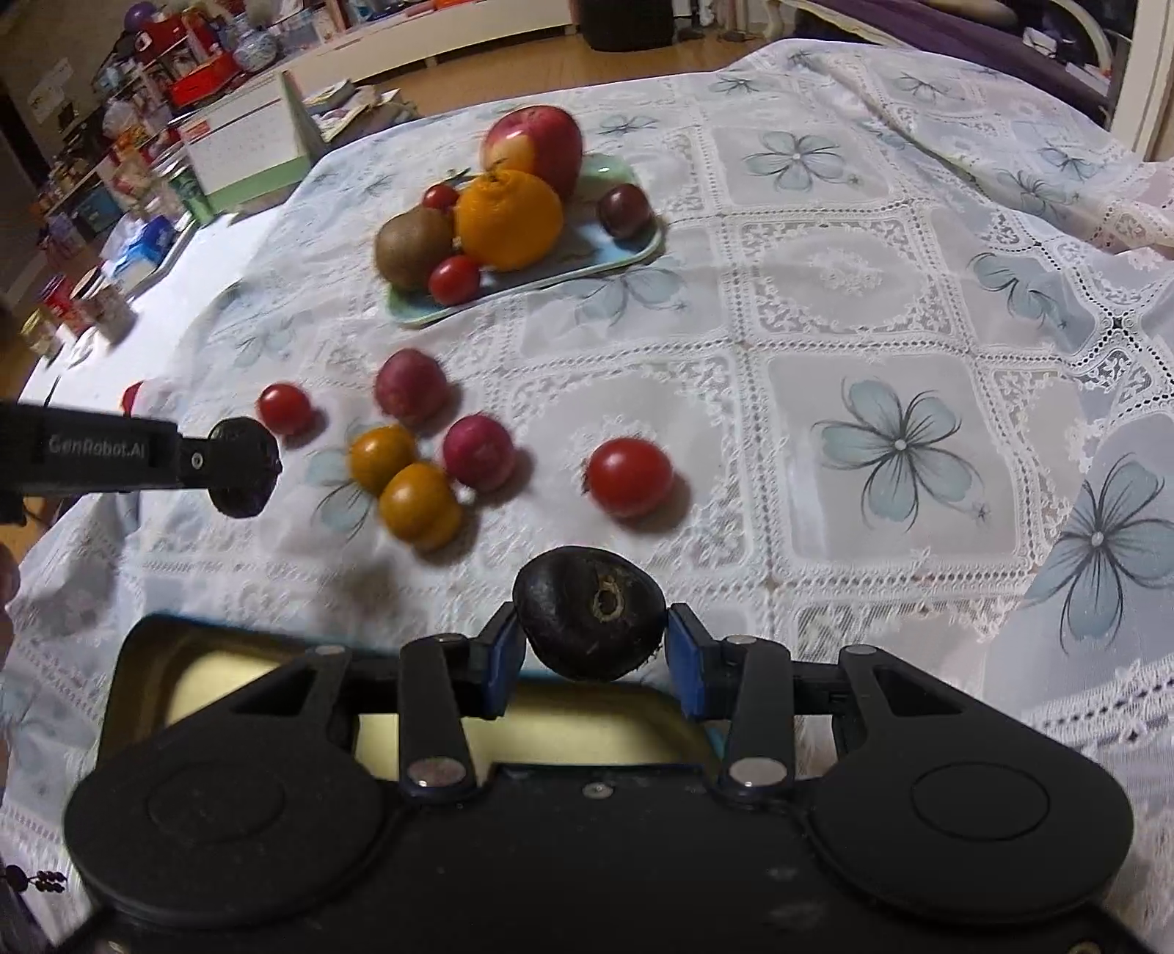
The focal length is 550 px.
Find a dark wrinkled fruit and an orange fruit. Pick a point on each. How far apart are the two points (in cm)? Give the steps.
Dark wrinkled fruit: at (588, 610), depth: about 13.1 cm
Orange fruit: at (507, 213), depth: about 30.3 cm
Offset in the image plane: about 20.3 cm
Depth offset = 30.3 - 13.1 = 17.2 cm
Total distance = sqrt(offset in the image plane^2 + depth offset^2) = sqrt(20.3^2 + 17.2^2) = 26.6 cm
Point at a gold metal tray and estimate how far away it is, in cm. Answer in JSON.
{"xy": [177, 667], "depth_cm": 23.3}
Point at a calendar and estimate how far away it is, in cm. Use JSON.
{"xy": [254, 144], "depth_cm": 66.4}
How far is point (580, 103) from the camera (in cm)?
51.0
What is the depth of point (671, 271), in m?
0.306
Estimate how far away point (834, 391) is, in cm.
24.7
